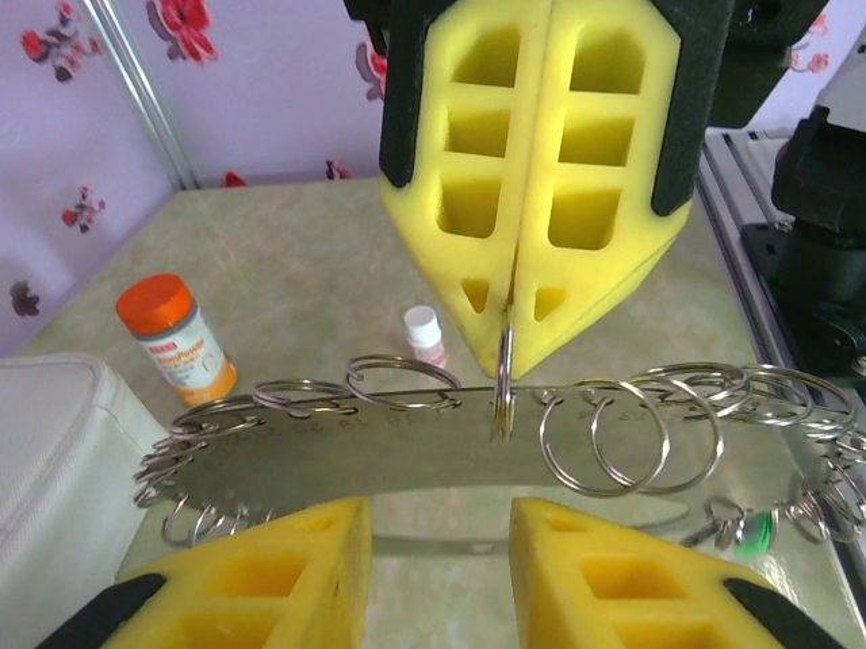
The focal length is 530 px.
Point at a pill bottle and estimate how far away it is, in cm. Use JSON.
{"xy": [157, 310], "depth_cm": 38.5}
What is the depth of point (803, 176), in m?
0.357
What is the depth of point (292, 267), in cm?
59.5
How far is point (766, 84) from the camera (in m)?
0.117
